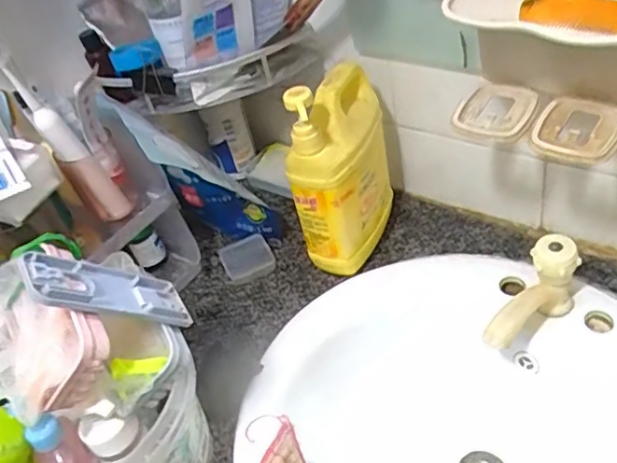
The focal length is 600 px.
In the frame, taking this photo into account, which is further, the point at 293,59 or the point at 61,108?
the point at 293,59

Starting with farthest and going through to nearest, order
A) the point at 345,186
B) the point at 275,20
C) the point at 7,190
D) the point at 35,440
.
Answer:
the point at 275,20 > the point at 345,186 > the point at 7,190 > the point at 35,440

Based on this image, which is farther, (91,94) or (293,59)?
(293,59)

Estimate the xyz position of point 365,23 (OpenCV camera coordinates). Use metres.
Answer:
(0.068, -0.247, 0.718)

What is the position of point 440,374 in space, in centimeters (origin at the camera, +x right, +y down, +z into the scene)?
(15.0, 16.3, 68.7)

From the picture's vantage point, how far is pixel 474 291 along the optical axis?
710 millimetres

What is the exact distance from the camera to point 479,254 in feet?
2.494

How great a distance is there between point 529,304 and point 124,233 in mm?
466

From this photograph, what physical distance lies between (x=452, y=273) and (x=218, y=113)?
0.391 metres

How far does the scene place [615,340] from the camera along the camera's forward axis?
649 millimetres

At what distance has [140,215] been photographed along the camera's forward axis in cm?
72.2

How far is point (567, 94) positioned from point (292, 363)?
1.307ft

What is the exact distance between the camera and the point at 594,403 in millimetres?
661

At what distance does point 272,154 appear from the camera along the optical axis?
0.959 meters

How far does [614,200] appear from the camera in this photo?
0.676 metres

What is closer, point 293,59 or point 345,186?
point 345,186

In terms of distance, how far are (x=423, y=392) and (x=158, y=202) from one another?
389mm

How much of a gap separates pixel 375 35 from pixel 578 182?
0.297m

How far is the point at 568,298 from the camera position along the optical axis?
66.7cm

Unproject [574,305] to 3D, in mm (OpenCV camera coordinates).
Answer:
(292, 81, 664)

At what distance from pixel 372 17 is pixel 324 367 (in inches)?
16.07

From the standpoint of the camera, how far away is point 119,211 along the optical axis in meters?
0.766

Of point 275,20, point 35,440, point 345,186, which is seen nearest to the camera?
point 35,440
